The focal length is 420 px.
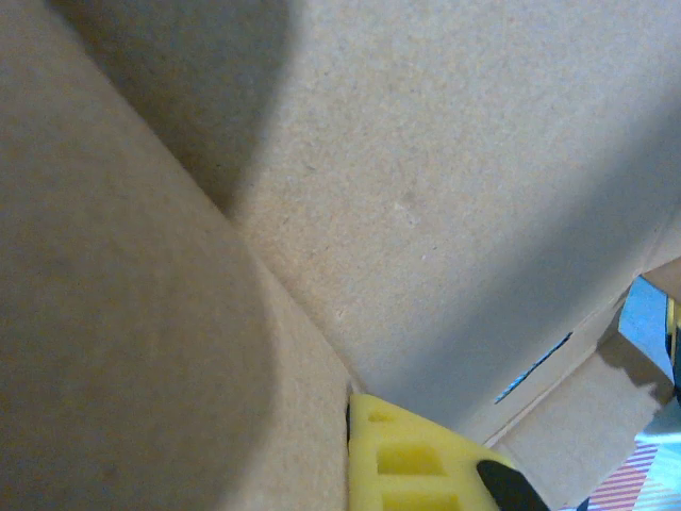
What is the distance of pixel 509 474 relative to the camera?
64 mm

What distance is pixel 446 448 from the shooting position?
2.74 inches

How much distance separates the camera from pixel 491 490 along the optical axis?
61 mm

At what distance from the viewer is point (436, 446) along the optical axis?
70 millimetres

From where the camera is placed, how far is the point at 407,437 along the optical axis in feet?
0.237

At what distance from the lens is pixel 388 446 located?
7.1 cm

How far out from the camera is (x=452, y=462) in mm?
66
